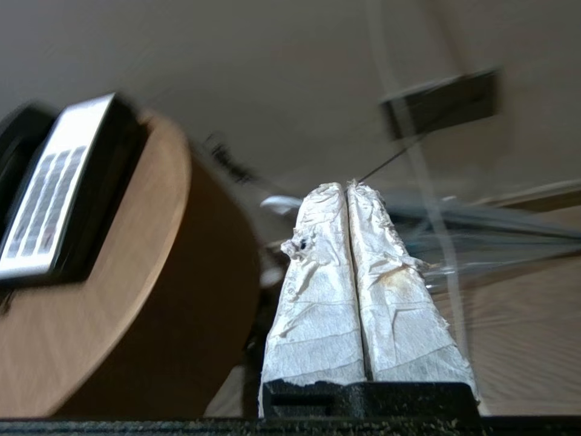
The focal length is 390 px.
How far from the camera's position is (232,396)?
0.90m

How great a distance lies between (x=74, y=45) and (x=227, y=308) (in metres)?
0.42

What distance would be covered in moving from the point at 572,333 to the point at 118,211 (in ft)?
2.53

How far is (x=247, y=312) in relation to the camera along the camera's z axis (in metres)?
0.43

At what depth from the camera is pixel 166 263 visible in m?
0.33

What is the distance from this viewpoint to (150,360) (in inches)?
13.00

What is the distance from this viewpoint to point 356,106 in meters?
0.62

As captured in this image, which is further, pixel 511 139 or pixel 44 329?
pixel 511 139

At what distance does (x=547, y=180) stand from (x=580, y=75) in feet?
0.83

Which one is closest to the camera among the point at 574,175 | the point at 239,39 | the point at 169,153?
the point at 169,153

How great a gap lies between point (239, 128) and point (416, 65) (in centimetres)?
29.5

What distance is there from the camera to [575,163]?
0.71 m

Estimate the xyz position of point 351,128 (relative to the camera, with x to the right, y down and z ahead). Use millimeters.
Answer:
(104, -151, 657)

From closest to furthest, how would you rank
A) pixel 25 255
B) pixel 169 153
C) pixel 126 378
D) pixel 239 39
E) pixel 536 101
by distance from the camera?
pixel 126 378, pixel 25 255, pixel 169 153, pixel 239 39, pixel 536 101

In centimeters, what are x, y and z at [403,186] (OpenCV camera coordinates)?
(23.0, -6.4, 77.8)

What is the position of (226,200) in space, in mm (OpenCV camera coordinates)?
(-72, -19, 447)

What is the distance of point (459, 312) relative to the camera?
0.77 metres

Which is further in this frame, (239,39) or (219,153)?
(219,153)

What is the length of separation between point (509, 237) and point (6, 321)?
2.569ft

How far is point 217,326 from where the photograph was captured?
15.32 inches

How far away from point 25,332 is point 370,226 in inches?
14.87

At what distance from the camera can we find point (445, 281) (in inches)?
30.50

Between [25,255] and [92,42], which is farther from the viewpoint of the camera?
[92,42]
